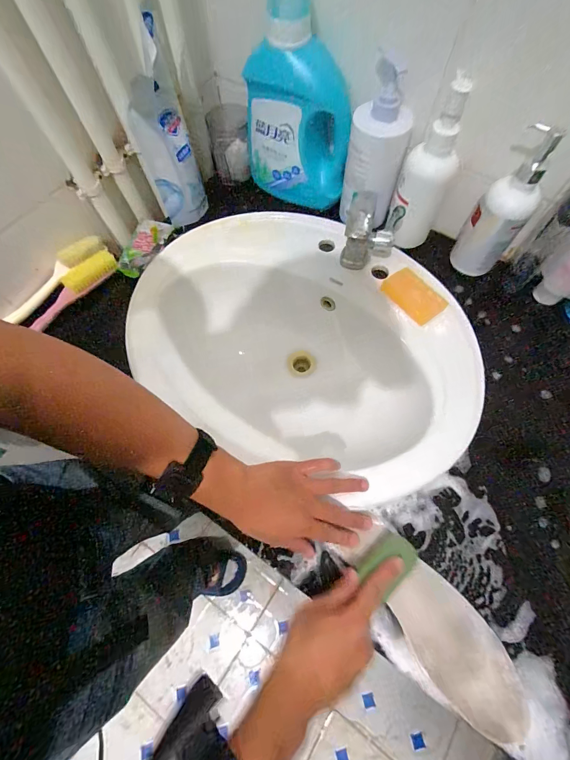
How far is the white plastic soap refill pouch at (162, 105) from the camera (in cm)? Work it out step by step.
Edges: (139, 4), (199, 220)
Real size ~ 35.9 cm
Size in the image = sqrt((199 - 139)**2 + (220 - 4)**2) = 224 px
Focal length ~ 330 px
Depth = focal length * real size / size in the image = 330 * 35.9 / 224 = 52.9 cm
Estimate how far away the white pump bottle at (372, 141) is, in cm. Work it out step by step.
Edges: (400, 70), (373, 226)
Real size ~ 24.0 cm
Size in the image = sqrt((400 - 373)**2 + (226 - 70)**2) = 158 px
Depth = focal length * real size / size in the image = 330 * 24.0 / 158 = 50.1 cm
